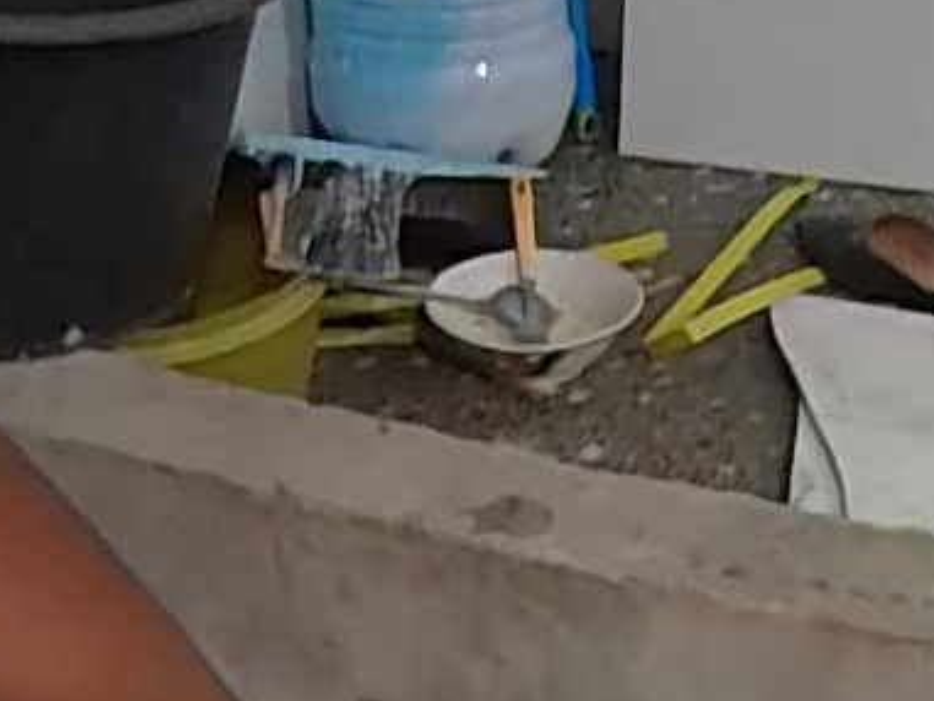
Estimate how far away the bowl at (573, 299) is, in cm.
106.2
